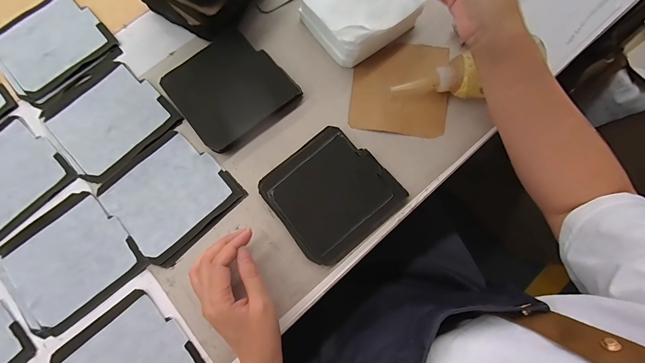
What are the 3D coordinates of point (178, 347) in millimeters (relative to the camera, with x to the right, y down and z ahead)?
(-162, 186, 331)

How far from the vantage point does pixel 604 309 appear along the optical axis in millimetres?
228

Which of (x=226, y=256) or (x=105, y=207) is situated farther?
(x=105, y=207)

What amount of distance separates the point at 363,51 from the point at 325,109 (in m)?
0.09

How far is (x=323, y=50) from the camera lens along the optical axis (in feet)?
1.34

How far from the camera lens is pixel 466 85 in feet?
1.17

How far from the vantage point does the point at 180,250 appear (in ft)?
1.18

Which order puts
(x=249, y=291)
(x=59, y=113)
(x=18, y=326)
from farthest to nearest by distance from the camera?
(x=59, y=113) > (x=18, y=326) > (x=249, y=291)

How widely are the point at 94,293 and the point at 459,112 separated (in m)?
0.50

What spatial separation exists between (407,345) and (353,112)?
0.28 m

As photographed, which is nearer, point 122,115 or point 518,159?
point 518,159

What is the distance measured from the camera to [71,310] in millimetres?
341

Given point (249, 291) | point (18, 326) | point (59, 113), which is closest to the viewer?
point (249, 291)

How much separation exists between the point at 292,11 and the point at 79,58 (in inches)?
11.76

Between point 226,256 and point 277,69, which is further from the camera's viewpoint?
point 277,69

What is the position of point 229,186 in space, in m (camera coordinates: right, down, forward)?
(-0.118, 0.006, 0.374)

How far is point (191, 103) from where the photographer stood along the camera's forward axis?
1.234 ft

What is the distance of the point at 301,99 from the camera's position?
393 millimetres

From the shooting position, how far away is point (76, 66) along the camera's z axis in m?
0.40

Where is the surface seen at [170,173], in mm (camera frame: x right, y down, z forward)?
(-192, -11, 373)

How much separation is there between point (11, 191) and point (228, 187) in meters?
0.27

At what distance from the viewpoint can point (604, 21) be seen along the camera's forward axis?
0.42 m

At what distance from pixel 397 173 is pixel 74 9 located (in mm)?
500
